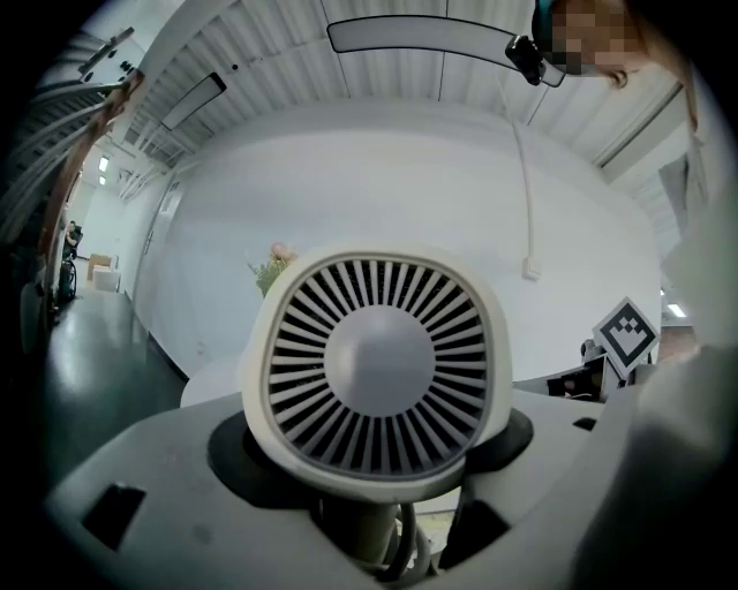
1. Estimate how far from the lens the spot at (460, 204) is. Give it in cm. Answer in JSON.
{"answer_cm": 72.6}
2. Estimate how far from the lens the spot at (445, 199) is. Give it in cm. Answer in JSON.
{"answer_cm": 73.9}
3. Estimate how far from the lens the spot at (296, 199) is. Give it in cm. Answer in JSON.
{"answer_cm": 86.3}
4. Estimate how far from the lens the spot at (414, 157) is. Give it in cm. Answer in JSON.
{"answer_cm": 79.1}
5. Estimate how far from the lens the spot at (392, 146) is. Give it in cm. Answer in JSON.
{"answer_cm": 81.9}
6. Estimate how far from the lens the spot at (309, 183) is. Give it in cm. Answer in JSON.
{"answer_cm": 86.5}
